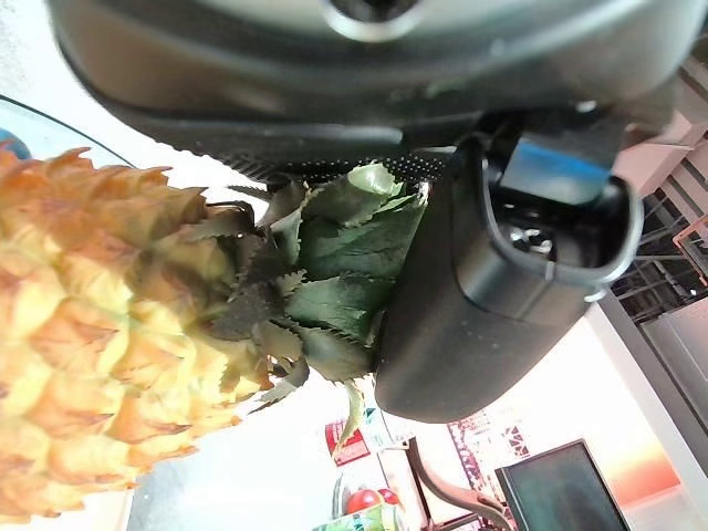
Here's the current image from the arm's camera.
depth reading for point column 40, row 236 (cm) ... 7.7
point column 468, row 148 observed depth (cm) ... 5.8
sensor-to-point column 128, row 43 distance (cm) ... 4.2
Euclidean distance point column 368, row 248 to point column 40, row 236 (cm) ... 7.5
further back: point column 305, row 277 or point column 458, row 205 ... point column 305, row 277
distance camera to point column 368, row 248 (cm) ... 8.0
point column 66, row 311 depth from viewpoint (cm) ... 7.6
